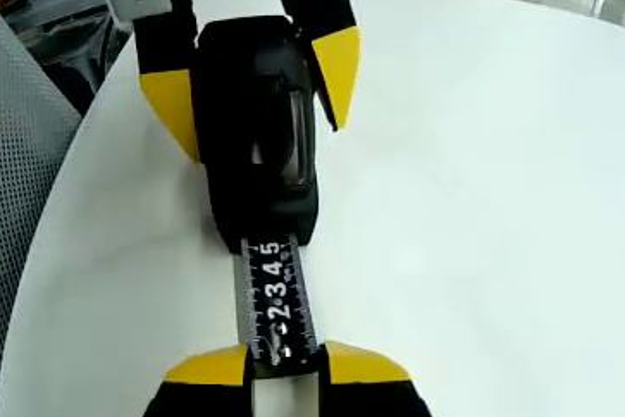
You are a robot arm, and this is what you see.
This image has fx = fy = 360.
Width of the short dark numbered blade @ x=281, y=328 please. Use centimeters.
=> 2.1
